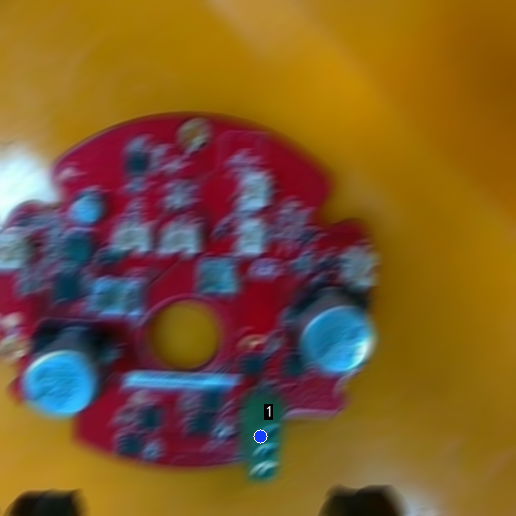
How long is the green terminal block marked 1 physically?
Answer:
22 millimeters
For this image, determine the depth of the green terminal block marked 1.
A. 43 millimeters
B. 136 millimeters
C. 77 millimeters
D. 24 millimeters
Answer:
B
